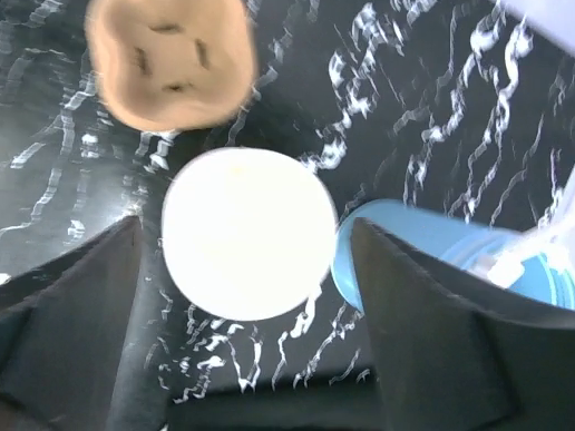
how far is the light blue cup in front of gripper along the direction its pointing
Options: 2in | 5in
2in
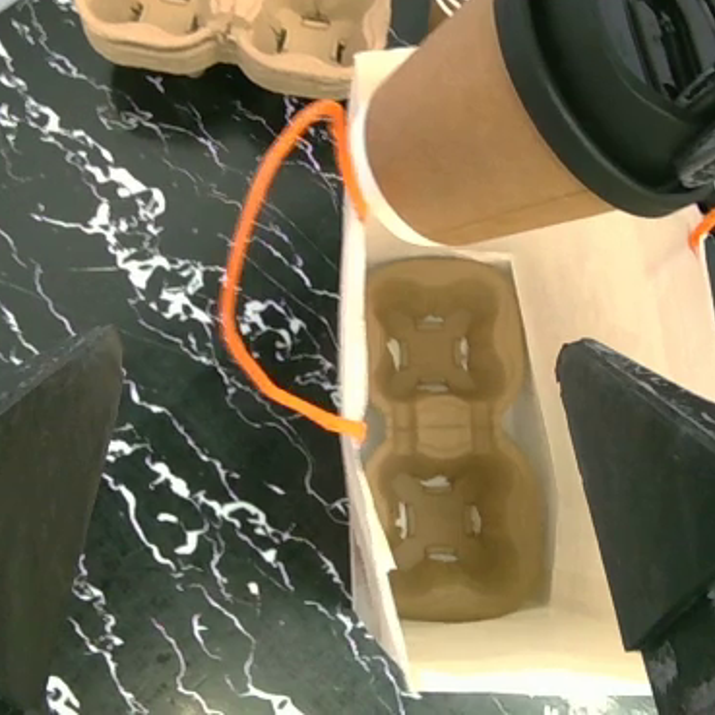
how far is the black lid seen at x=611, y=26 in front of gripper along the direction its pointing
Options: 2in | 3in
3in
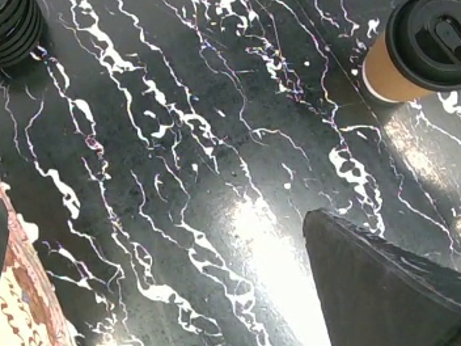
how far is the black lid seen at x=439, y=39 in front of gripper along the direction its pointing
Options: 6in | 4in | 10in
10in
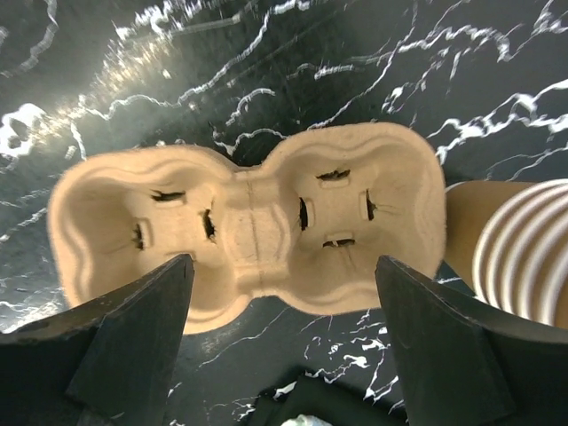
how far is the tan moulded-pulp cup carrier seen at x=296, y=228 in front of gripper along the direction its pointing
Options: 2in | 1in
2in
